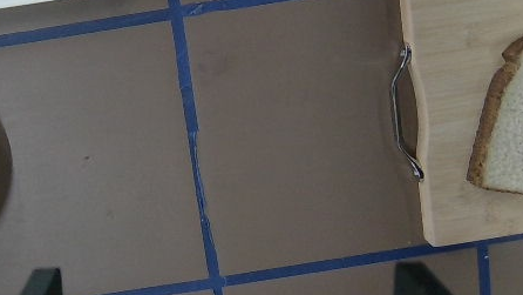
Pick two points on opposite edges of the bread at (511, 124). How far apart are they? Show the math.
Physical span ≈ 12.1 cm
Opposite edges: (511, 44), (511, 192)
Span in pixels = 192 − 44 = 148 px
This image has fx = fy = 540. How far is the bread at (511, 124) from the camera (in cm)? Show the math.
Distance = focal length × physical span / span in pixels = 540 × 12.1 / 148 = 44.1 cm
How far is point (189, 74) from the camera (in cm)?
45.1
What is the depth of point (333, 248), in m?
0.47
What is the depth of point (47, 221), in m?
0.47
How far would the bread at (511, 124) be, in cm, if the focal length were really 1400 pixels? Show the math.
Distance = focal length × physical span / span in pixels = 1400 × 12.1 / 148 = 114.5 cm
